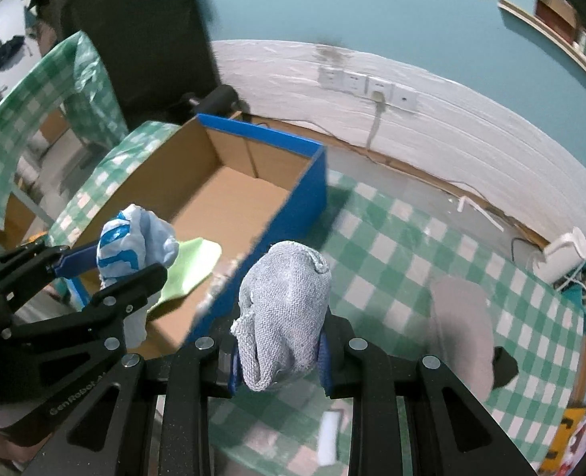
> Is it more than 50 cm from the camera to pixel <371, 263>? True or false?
False.
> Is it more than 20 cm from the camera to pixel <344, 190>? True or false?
True.
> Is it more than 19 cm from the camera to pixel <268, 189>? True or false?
True.
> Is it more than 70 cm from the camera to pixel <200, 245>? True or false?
False.
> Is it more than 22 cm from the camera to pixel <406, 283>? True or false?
True.
